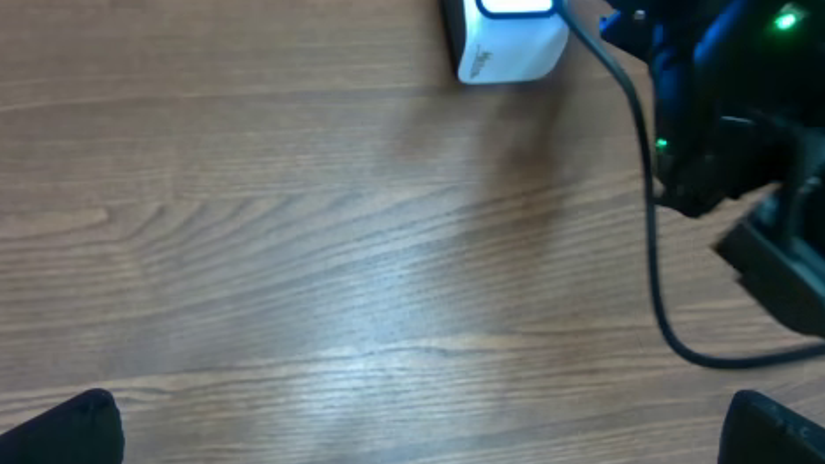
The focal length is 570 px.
Side of the white barcode scanner with respect to the end effector: left or right?
Answer:
right
How far is the white barcode scanner beyond where the jaws currently end, along the gripper axis? A rough figure will do.
Answer:
40 cm
